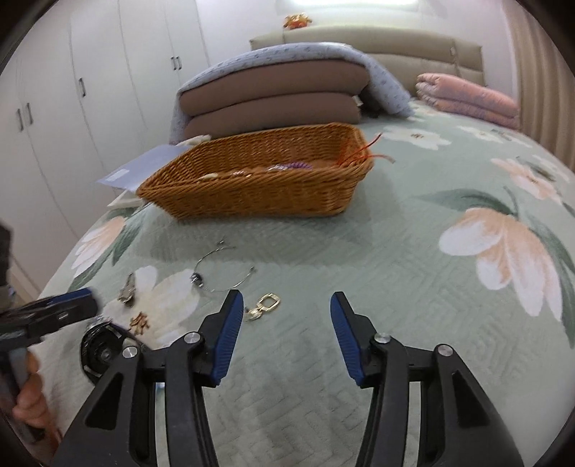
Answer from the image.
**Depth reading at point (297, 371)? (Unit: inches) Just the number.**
4.6

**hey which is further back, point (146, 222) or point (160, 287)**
point (146, 222)

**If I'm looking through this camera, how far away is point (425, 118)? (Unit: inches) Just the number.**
24.3

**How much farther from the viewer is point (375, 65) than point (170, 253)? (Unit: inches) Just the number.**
9.3

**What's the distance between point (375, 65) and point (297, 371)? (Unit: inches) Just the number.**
29.0

